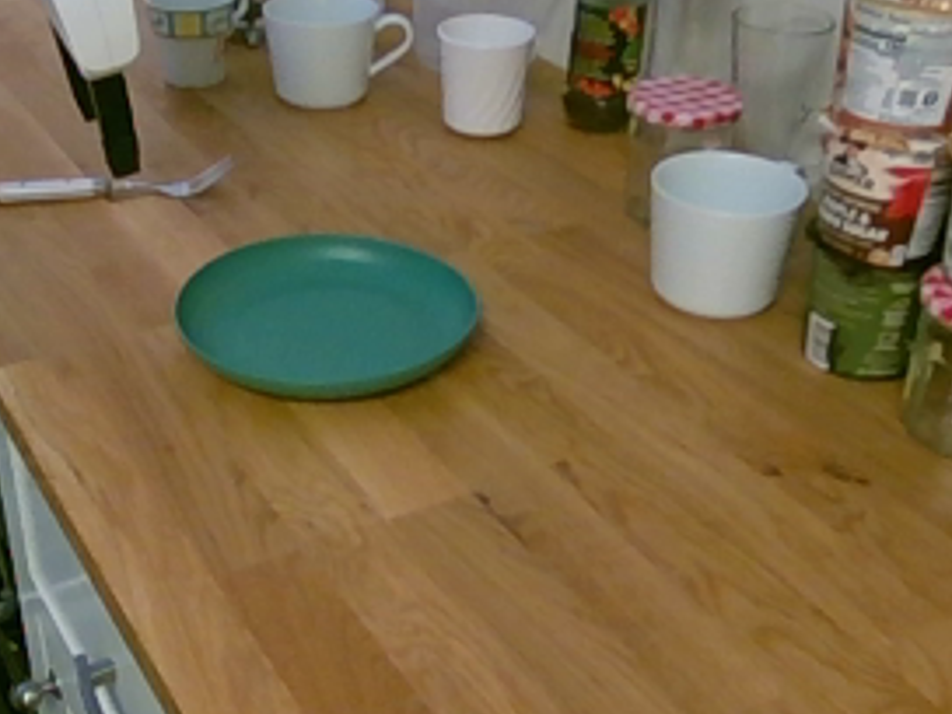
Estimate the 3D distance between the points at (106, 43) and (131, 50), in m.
0.015
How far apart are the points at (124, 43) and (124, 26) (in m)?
0.010
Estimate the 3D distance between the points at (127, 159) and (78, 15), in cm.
13.4
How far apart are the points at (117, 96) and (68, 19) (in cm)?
8.7
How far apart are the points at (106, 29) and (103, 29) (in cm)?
0.2
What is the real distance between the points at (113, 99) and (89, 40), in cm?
7.5
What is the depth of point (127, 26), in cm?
77.3
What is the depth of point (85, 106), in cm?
94.4
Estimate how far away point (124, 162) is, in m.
0.881
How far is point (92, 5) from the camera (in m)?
0.760
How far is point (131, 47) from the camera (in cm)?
78.0
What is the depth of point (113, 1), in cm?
76.3
